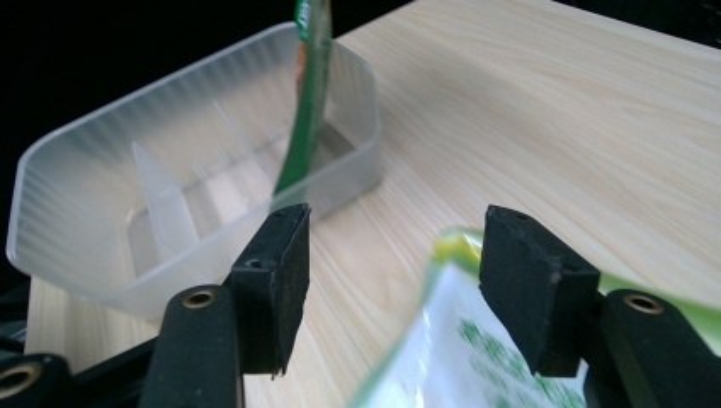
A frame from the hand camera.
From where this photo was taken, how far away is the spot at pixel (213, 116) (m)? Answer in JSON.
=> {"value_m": 0.330}
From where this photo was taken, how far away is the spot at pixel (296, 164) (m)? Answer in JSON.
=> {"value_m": 0.235}
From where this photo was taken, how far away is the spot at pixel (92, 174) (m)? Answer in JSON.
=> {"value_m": 0.299}
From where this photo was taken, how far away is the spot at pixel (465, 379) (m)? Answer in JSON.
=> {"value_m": 0.160}
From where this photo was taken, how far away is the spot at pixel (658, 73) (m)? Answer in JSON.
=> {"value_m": 0.317}
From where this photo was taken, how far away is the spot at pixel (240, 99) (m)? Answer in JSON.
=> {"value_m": 0.335}
